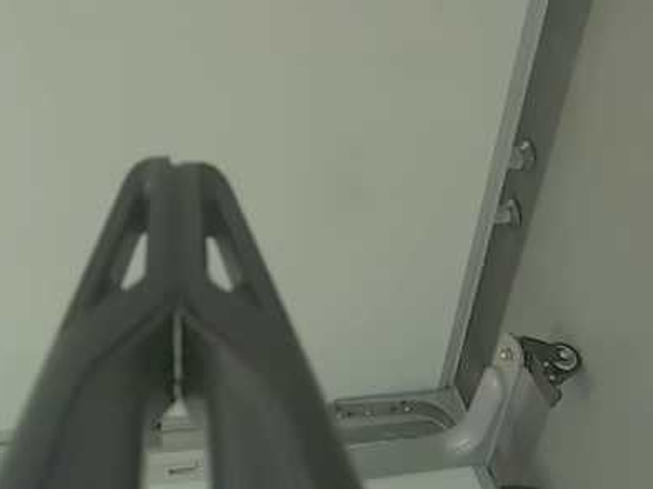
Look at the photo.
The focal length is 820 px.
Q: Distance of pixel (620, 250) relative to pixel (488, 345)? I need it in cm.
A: 33.6
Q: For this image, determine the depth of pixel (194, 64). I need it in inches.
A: 31.7
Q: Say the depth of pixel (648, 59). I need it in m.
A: 0.819
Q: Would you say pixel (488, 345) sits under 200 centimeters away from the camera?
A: yes
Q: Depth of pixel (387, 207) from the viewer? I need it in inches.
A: 39.0
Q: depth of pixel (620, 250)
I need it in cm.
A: 91.1
